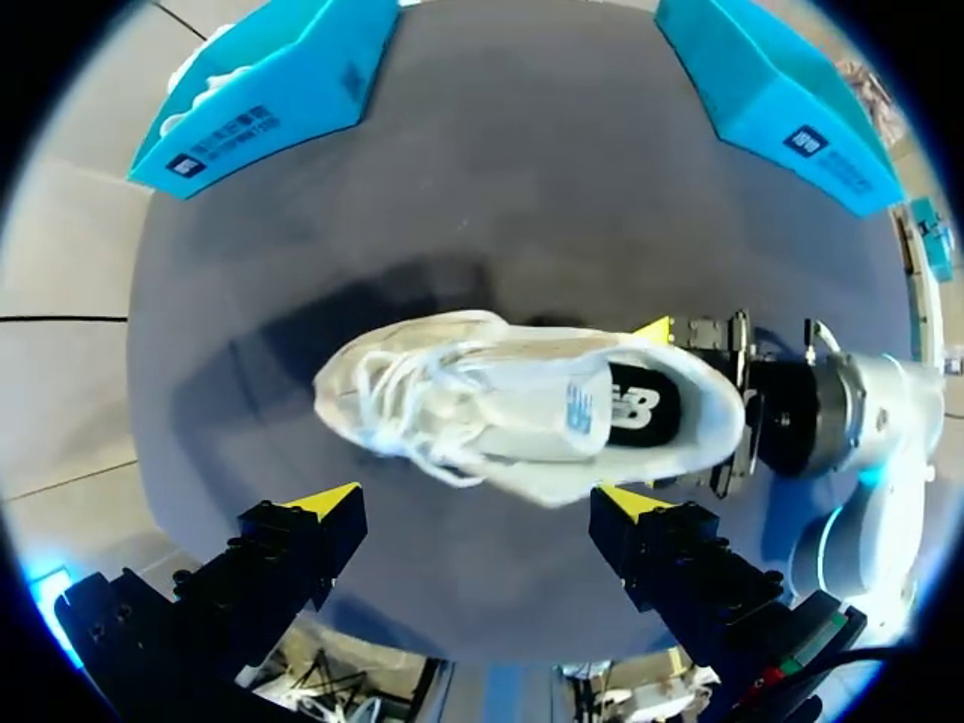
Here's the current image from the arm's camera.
Jaw opening for the shoe? A rough figure will do.
about 4 inches

